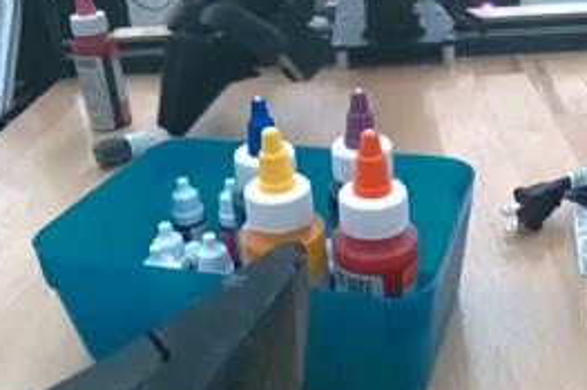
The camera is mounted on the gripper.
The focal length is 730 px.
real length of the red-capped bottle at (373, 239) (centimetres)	6.1
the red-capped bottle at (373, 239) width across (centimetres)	2.5
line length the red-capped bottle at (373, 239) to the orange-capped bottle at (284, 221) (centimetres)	3.7
